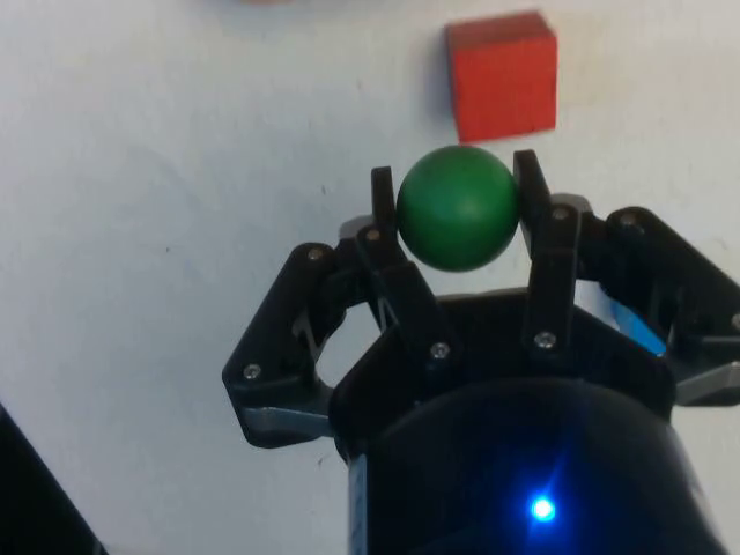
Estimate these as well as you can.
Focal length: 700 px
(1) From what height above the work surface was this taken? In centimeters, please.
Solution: The camera is 39.2 cm above the work surface.
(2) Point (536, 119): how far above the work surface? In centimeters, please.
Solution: Point (536, 119) is 4.9 cm above the work surface.
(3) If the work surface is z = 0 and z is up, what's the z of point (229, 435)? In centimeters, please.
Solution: Point (229, 435) is 0.0 cm above the work surface.
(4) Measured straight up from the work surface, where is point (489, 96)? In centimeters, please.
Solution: Relative to the work surface, the height of point (489, 96) is 4.9 cm.
